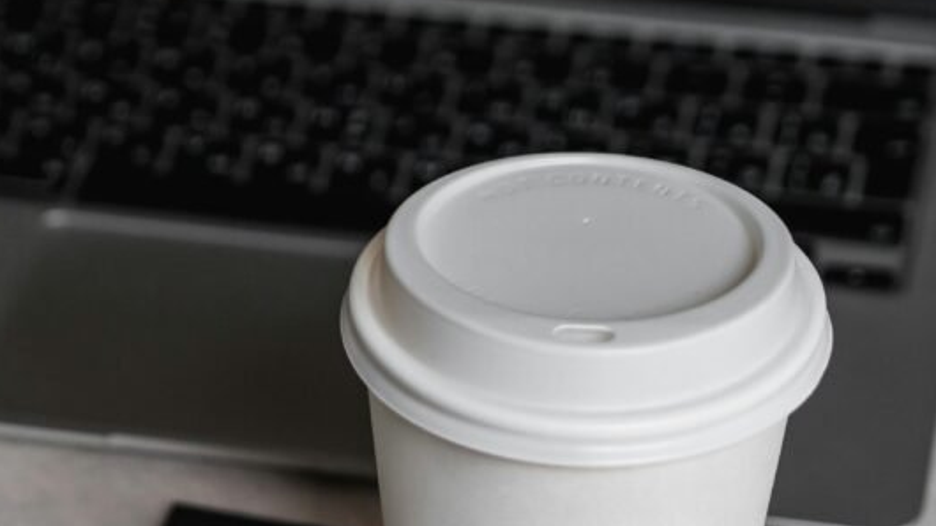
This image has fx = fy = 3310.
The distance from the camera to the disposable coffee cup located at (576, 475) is 56.6 centimetres.
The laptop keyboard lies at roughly 78.7 centimetres from the camera.
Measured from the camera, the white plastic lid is 56.2 centimetres away.
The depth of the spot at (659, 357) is 55.1 centimetres.
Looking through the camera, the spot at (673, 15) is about 81.1 centimetres away.
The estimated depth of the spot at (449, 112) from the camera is 78.4 centimetres.
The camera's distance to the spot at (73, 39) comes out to 81.4 centimetres.
